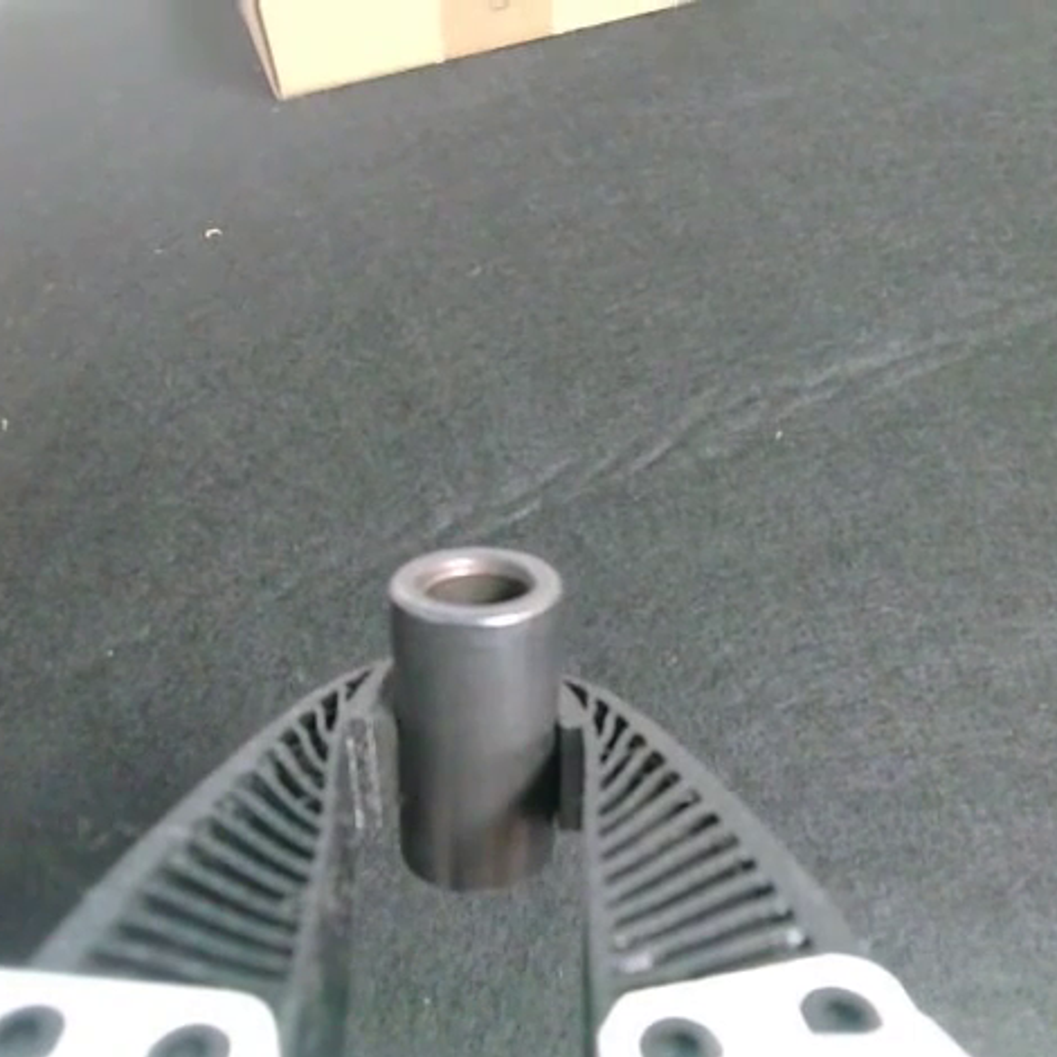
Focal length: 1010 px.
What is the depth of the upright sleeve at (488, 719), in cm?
11.8
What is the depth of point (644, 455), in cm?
27.3
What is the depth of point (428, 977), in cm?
20.4
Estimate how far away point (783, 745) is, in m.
0.229
